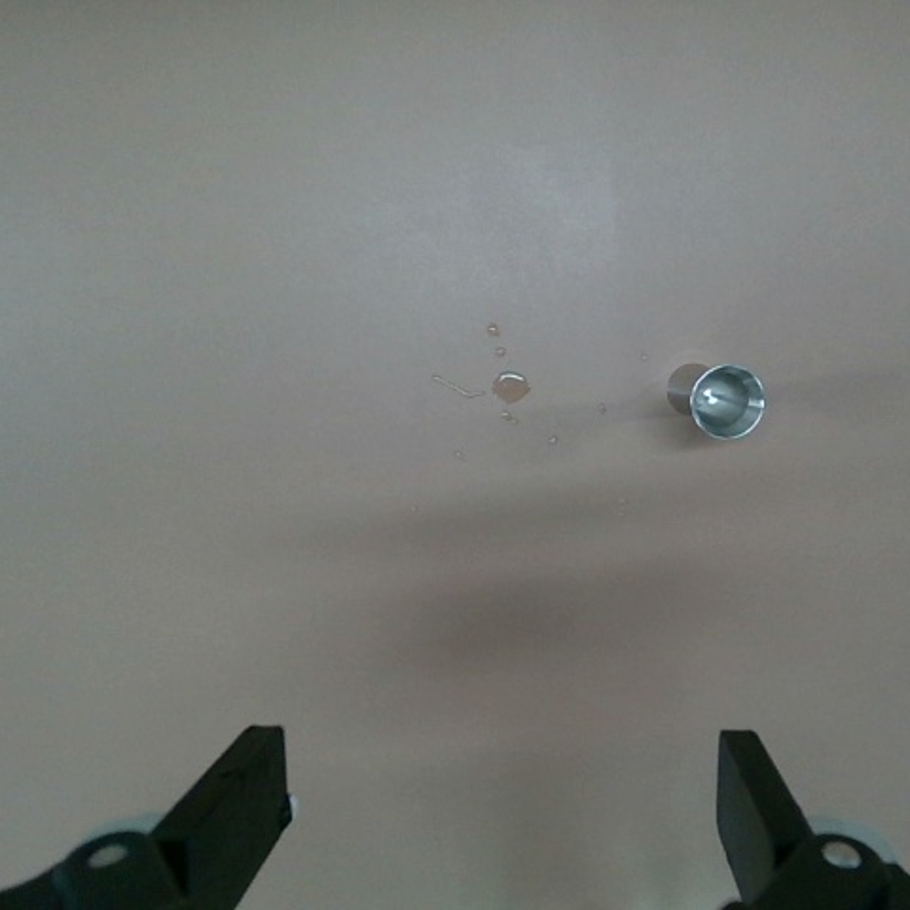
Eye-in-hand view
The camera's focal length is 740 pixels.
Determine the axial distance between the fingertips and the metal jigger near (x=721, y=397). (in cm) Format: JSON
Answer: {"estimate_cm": 37.6}
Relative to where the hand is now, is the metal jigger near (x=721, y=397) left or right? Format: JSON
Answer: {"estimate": "right"}
